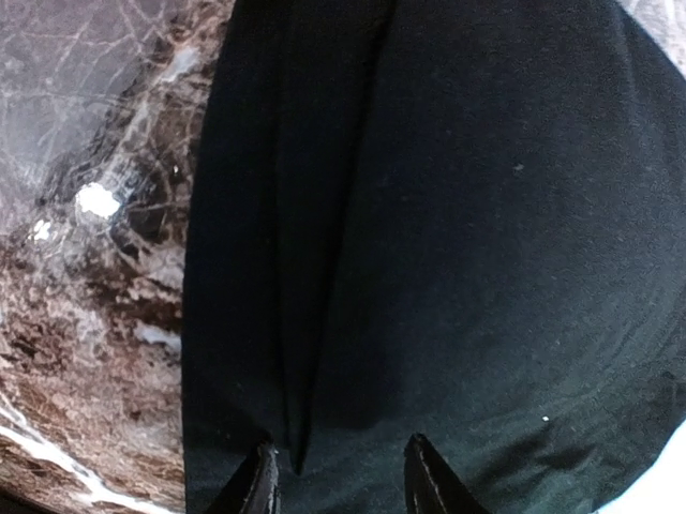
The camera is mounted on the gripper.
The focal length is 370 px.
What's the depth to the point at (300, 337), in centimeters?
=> Roughly 8.1 cm
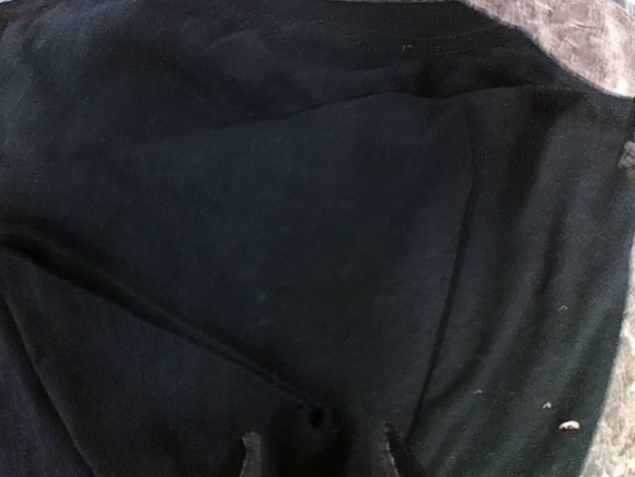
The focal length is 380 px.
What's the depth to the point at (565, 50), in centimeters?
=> Roughly 14.2 cm
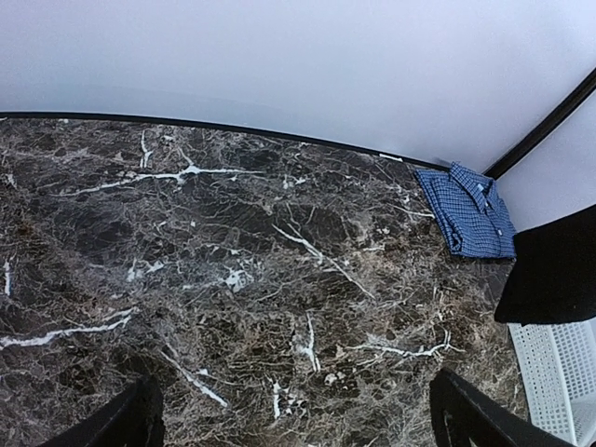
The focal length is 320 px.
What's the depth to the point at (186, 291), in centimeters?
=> Roughly 32.9 cm
